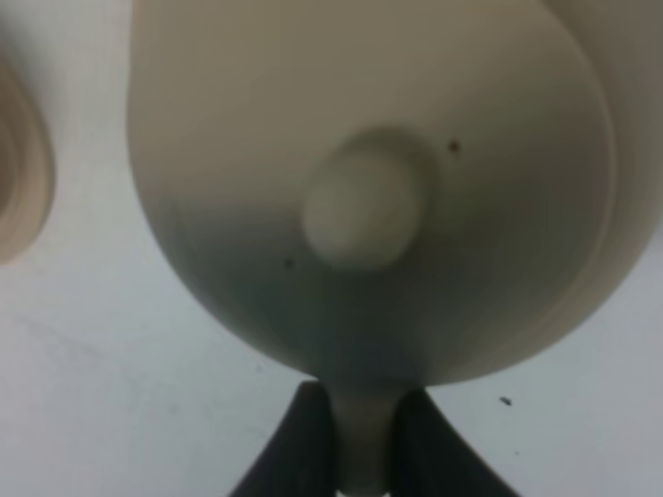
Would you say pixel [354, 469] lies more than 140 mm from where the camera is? No.
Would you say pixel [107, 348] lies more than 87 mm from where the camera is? Yes.
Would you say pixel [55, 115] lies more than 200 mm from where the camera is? No.
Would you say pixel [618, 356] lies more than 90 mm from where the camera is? Yes.
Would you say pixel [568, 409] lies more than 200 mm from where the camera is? No.
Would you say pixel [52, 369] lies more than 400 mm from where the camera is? No.
